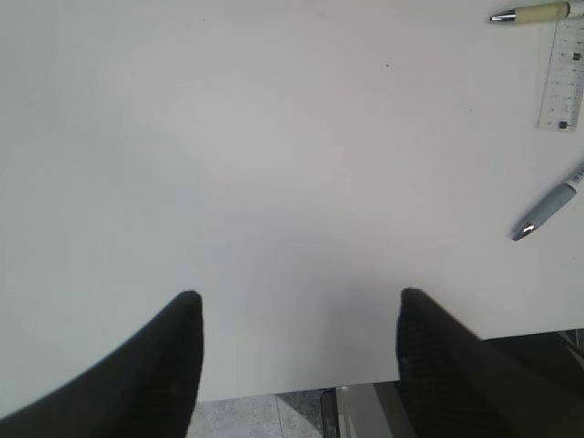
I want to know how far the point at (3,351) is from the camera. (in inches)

The z-distance from the camera to the point at (3,351) is 14.1 inches.

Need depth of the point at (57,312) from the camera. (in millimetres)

The distance between the lens and the point at (57,312) is 356 millimetres.

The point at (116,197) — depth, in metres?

Looking through the camera, the point at (116,197) is about 0.351 metres away.

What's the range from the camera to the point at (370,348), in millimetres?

From the viewpoint of this photo, the point at (370,348) is 352 millimetres away.

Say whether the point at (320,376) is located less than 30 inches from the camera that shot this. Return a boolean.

true

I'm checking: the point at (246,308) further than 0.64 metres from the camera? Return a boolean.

false

